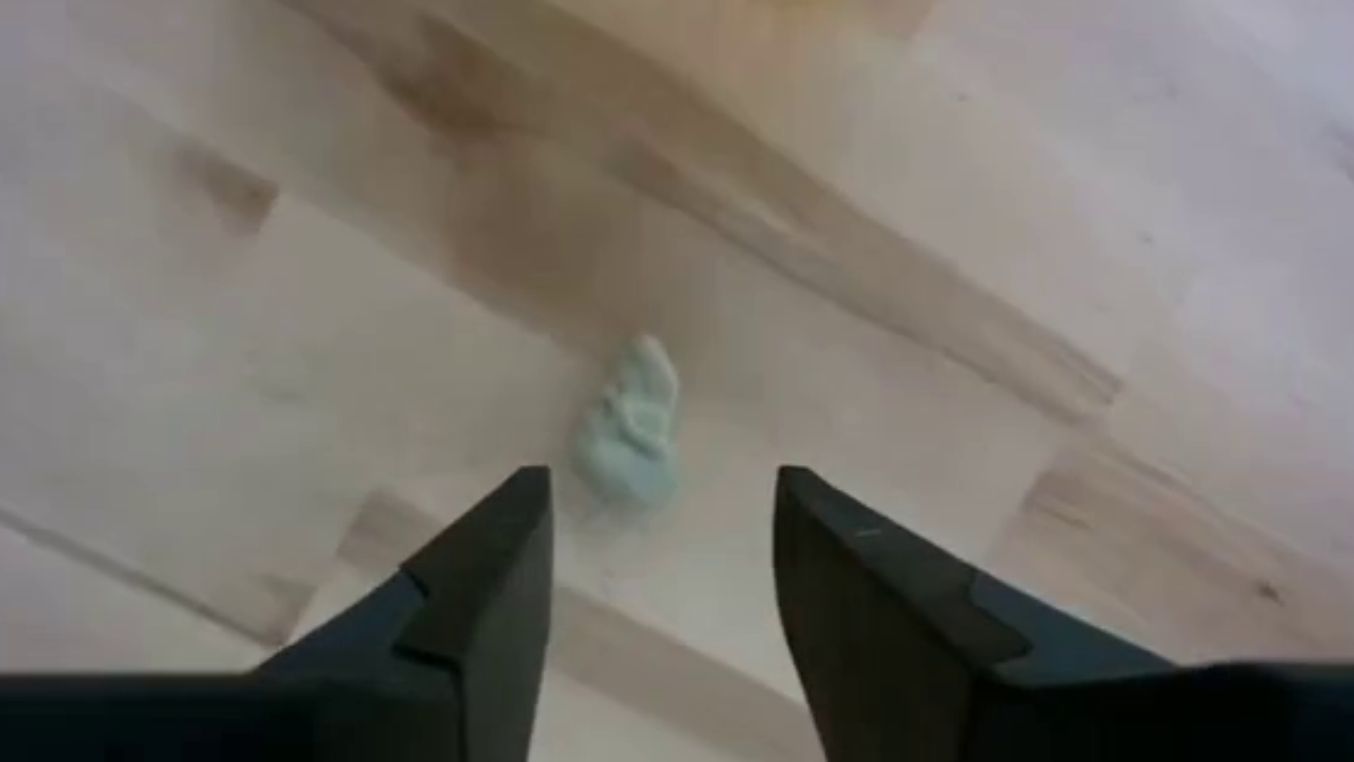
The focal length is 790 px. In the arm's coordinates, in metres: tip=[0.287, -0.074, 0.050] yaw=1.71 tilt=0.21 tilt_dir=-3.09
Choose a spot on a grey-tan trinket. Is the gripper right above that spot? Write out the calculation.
Grey-tan trinket: at (629, 430)
Spot straight below the gripper: (647, 428)
Gap right in the picture ≈ -0.004 m
Gap up in the picture ≈ 0.000 m
Picture right, in the arm's axes = (cos(yaw), sin(yaw)) = (cos(1.71), sin(1.71)) = (-0.139, 0.990)
Picture up, in the arm's axes = (-sin(yaw), cos(yaw)) = (-0.990, -0.139)
Move = gap right × picture right + gap up × picture up = -0.004 × (-0.139, 0.990) + 0.000 × (-0.990, -0.139) = (0.001, -0.004) m
Target = tip + move = (0.287, -0.074) + (0.001, -0.004) = (0.288, -0.078) m
Distance to move = √(0.001² + (-0.004)²) = 0.004 m
Lined up (within 0.02 m)? 0.004 < 0.02, so yes
